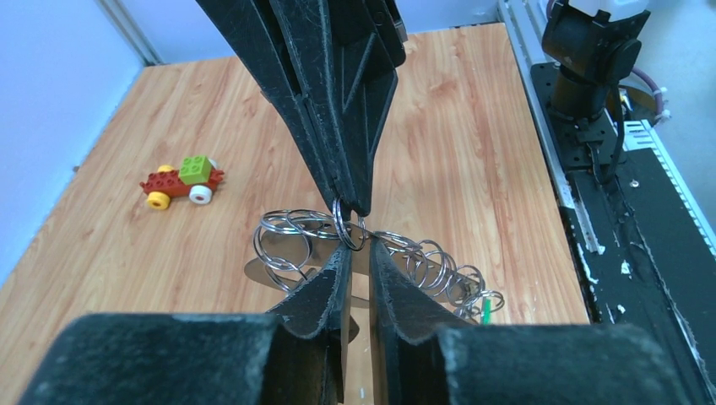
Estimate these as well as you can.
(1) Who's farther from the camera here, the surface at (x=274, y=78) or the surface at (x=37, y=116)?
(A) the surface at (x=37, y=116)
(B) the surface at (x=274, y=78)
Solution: (A)
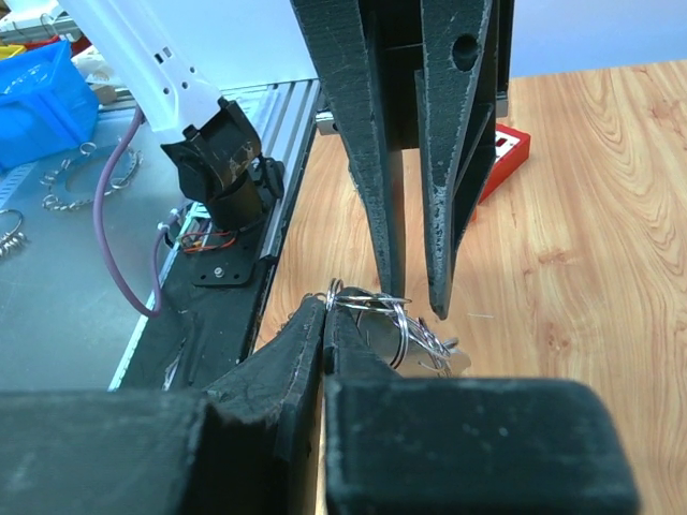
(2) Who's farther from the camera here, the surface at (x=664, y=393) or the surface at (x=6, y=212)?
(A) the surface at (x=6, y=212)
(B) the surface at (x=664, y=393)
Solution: (A)
